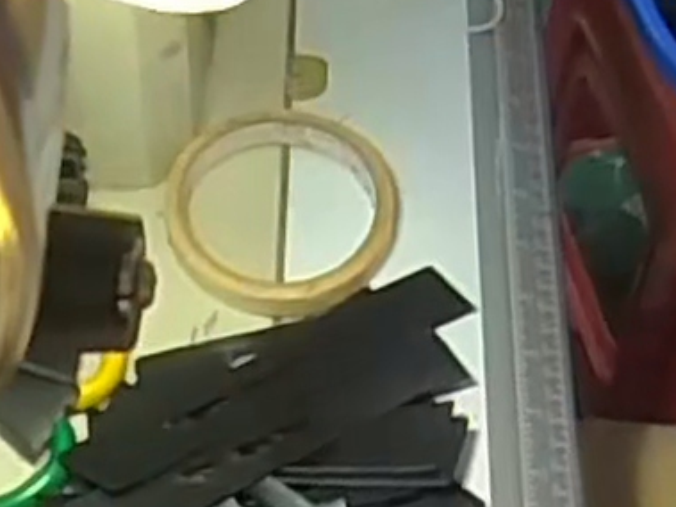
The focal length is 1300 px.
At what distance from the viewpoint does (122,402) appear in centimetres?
48.7

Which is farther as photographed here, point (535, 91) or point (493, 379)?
point (535, 91)

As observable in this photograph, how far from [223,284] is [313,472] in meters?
0.09

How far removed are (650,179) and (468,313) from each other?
44.5 centimetres

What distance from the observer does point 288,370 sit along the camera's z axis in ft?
1.63

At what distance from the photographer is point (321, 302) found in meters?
0.51

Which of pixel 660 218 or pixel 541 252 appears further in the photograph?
pixel 660 218

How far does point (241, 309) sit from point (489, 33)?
0.18 meters

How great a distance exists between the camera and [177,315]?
1.692 feet

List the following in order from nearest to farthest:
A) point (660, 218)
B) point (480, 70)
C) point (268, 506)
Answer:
point (268, 506), point (480, 70), point (660, 218)

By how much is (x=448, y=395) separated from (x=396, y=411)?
21mm

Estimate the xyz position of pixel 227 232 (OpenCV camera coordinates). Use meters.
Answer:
(-0.050, -0.009, 0.603)

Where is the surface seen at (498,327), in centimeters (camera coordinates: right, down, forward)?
(6.3, 2.9, 51.0)

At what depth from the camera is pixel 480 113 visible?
1.872 feet

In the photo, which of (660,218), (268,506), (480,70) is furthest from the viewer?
(660,218)

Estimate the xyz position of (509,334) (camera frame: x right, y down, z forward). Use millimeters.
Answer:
(68, 32, 512)

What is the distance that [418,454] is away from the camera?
18.51 inches

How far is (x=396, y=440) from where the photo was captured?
474 millimetres

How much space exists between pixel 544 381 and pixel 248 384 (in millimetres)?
116

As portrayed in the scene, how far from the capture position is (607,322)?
97.5 centimetres

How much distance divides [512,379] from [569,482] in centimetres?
4.5

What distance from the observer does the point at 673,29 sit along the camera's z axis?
695 millimetres
